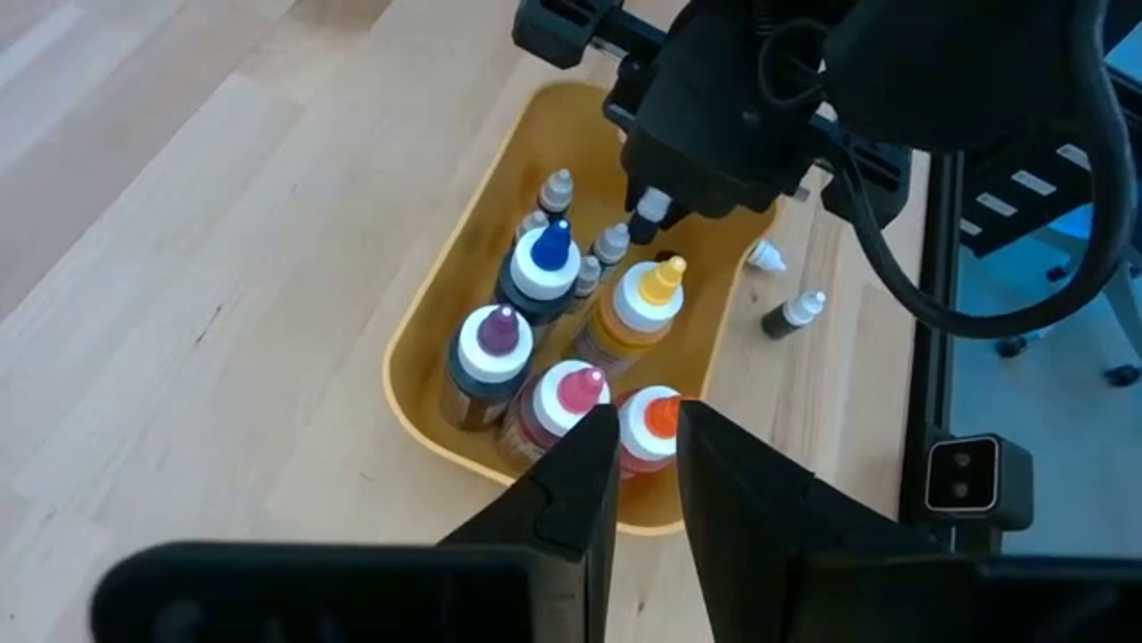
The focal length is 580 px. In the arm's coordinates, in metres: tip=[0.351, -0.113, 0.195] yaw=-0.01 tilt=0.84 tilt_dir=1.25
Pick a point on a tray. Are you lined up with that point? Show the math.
Tray: at (564, 136)
Spot straight below the gripper: (466, 530)
Offset right in the picture ≈ 0.028 m
Offset up in the picture ≈ 0.201 m
Picture right, in the arm's axes = (cos(yaw), sin(yaw)) = (cos(-0.01), sin(-0.01)) = (1.000, -0.010)
Picture up, in the arm's axes = (-sin(yaw), cos(yaw)) = (0.010, 1.000)
Move = offset right × picture right + offset up × picture up = 0.028 × (1.000, -0.010) + 0.201 × (0.010, 1.000) = (0.030, 0.201) m
Goal = tip + move = (0.351, -0.113) + (0.030, 0.201) = (0.381, 0.088) m
Distance to move = √(0.030² + 0.201²) = 0.203 m
Lined up (within 0.02 m)? 0.203 ≥ 0.02, so no
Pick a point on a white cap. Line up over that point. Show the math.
White cap: at (775, 267)
Spot straight below the gripper: (466, 530)
Offset right in the picture ≈ 0.184 m
Offset up in the picture ≈ 0.167 m
Picture right, in the arm's axes = (cos(yaw), sin(yaw)) = (cos(-0.01), sin(-0.01)) = (1.000, -0.010)
Picture up, in the arm's axes = (-sin(yaw), cos(yaw)) = (0.010, 1.000)
Move = offset right × picture right + offset up × picture up = 0.184 × (1.000, -0.010) + 0.167 × (0.010, 1.000) = (0.186, 0.165) m
Goal = tip + move = (0.351, -0.113) + (0.186, 0.165) = (0.537, 0.052) m
Distance to move = √(0.186² + 0.165²) = 0.249 m
Lined up before the move (within 0.02 m)? 0.249 ≥ 0.02, so no
